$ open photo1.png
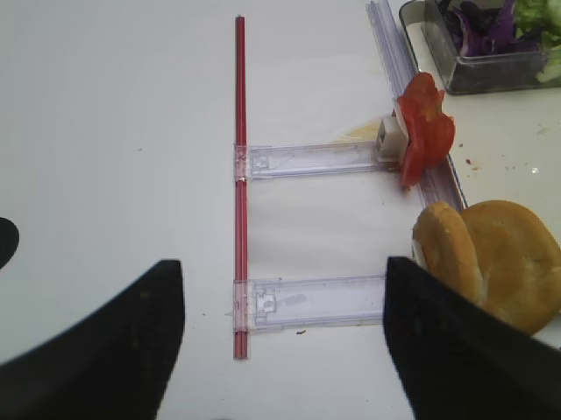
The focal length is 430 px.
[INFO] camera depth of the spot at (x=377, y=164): 15.8 inches.
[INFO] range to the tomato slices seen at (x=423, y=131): 14.2 inches.
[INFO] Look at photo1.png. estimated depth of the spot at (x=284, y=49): 19.5 inches.
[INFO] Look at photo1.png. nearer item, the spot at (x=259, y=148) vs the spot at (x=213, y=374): The spot at (x=213, y=374).
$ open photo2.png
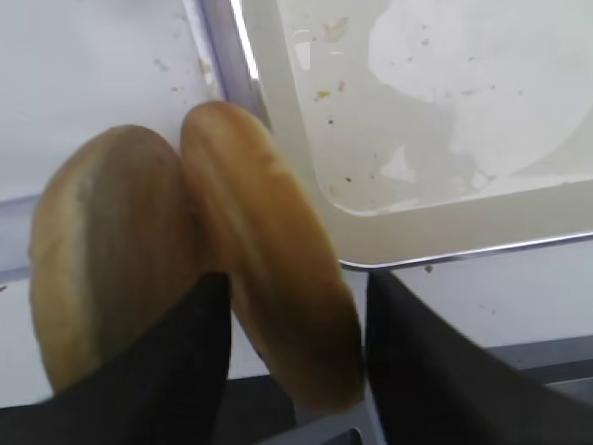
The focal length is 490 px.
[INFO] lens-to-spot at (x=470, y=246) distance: 6.7 inches.
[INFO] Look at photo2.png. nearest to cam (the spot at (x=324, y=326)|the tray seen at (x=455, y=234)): The spot at (x=324, y=326).
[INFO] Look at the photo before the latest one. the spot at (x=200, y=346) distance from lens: 12.5 inches.
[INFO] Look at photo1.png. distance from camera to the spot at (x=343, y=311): 12.9 inches.
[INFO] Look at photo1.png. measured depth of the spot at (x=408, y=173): 14.0 inches.
